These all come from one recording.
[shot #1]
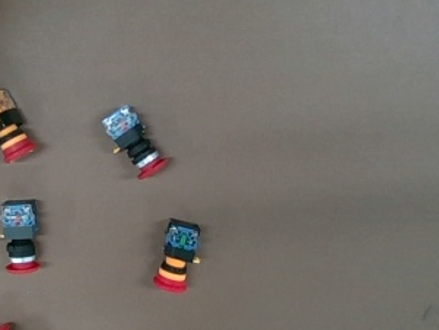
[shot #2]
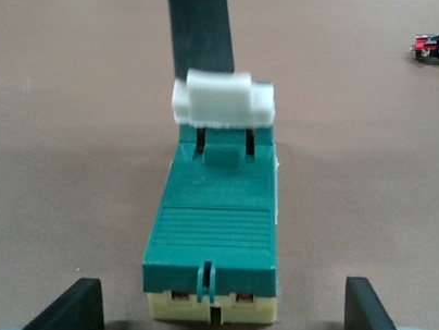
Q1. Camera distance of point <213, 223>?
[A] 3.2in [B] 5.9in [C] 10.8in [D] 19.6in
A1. [B]

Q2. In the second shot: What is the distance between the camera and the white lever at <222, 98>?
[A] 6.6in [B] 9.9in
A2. [A]

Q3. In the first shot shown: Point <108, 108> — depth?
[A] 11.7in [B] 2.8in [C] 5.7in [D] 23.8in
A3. [D]

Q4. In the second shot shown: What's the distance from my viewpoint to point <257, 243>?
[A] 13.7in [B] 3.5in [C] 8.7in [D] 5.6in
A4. [D]

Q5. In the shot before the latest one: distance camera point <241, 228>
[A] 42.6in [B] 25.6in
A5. [B]

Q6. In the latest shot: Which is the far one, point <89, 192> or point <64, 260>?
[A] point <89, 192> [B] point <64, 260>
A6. [A]

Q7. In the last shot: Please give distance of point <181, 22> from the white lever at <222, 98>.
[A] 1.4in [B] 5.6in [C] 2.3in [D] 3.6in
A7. [A]

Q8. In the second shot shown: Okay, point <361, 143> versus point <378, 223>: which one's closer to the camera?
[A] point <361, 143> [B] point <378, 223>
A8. [B]

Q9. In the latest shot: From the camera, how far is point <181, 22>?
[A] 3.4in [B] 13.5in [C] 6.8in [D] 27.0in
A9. [C]

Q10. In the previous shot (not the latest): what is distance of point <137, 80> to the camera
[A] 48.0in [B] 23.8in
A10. [B]

